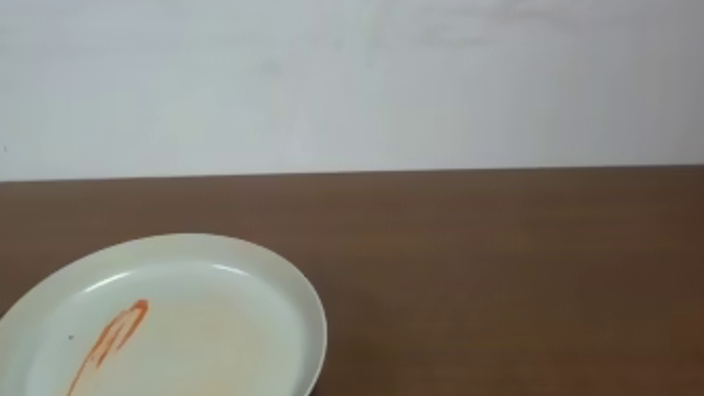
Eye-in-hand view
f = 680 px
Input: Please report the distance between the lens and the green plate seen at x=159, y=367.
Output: approximately 14.4 inches
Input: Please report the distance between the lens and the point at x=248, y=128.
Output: approximately 23.9 inches
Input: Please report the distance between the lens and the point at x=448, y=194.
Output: approximately 22.6 inches
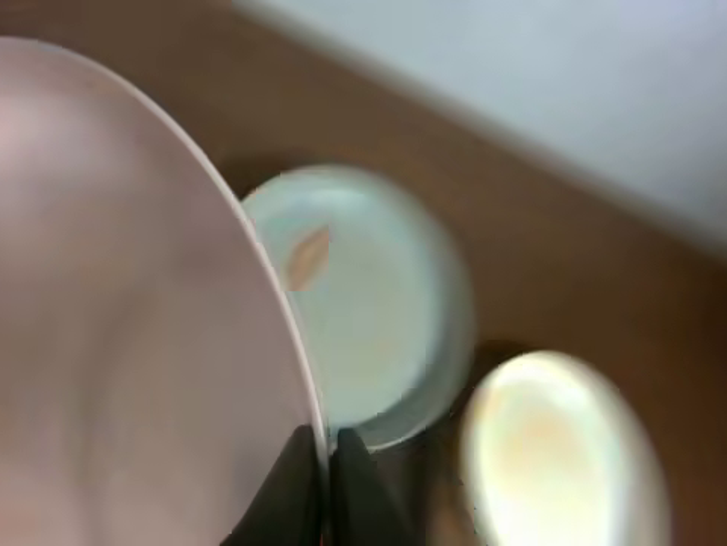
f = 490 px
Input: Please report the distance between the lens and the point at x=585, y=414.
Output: approximately 17.2 inches
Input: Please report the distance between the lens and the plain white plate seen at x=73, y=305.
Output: approximately 5.1 inches
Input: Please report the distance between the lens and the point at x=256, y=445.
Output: approximately 4.3 inches
